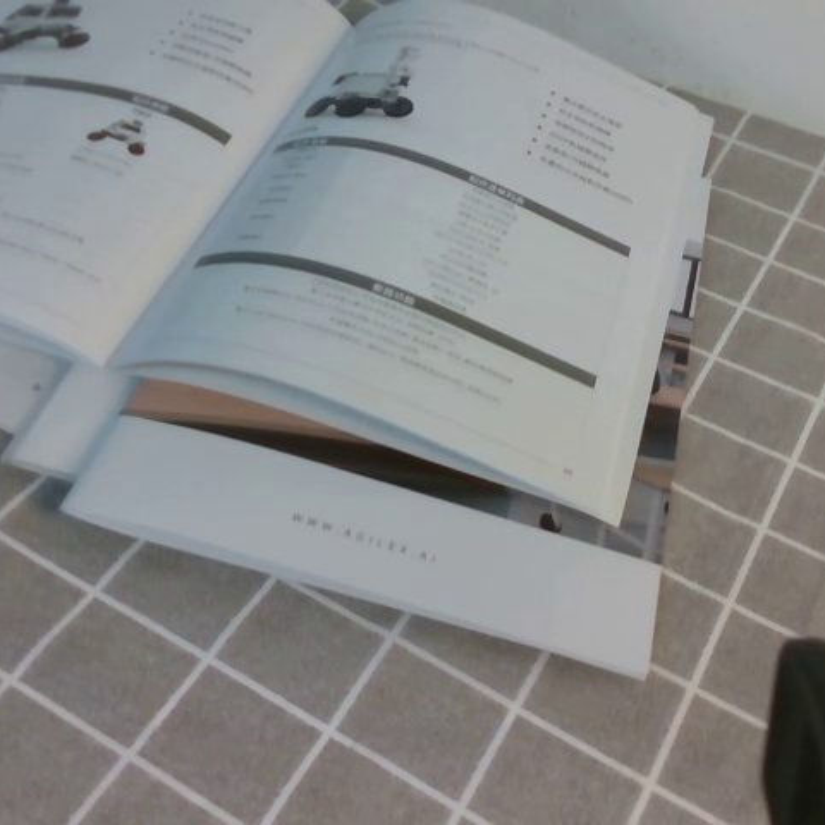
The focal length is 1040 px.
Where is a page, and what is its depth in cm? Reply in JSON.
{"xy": [444, 253], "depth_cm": 44.7}
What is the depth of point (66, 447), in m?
0.392
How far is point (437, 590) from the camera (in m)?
0.367
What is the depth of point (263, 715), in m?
0.343
